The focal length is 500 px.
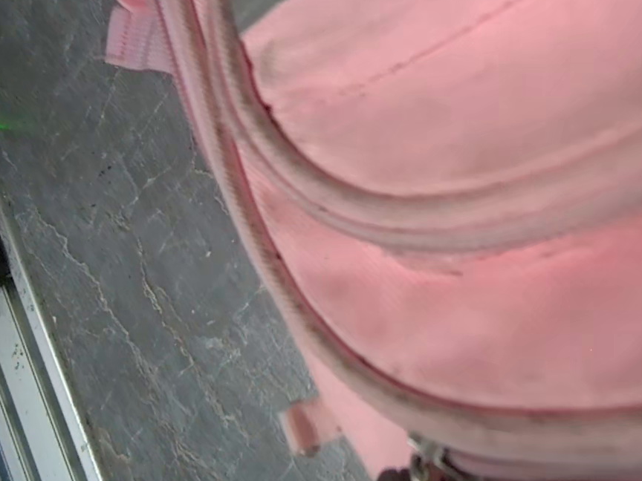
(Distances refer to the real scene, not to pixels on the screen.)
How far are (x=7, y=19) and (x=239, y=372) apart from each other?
9.01 inches

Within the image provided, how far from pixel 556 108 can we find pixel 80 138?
27.5cm

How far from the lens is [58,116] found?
29.3 cm

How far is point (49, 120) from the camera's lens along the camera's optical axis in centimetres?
29.6

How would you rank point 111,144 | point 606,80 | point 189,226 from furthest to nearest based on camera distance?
point 111,144
point 189,226
point 606,80

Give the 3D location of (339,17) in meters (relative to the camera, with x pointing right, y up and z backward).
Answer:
(0.003, 0.030, -0.072)

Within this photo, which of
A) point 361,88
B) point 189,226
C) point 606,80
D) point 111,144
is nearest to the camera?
point 606,80

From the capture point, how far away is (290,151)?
0.273 feet

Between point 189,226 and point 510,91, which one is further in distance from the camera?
point 189,226

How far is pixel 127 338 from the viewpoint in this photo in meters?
0.272

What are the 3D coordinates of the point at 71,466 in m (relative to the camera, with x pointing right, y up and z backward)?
(-0.122, -0.107, -0.294)

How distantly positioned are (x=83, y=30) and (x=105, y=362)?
0.521 feet

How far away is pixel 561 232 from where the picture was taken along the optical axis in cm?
5.7

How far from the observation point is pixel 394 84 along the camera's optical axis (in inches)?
2.71

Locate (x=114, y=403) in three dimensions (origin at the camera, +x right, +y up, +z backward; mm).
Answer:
(-97, -74, -277)

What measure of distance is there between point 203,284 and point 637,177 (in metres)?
0.217

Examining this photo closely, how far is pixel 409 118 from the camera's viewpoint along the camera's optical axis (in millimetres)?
68

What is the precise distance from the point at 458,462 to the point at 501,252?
2.9cm

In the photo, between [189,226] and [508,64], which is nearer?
[508,64]

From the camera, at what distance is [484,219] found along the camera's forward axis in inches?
2.46

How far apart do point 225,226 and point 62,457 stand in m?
0.151

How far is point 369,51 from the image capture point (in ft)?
0.231

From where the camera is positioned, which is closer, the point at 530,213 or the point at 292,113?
the point at 530,213
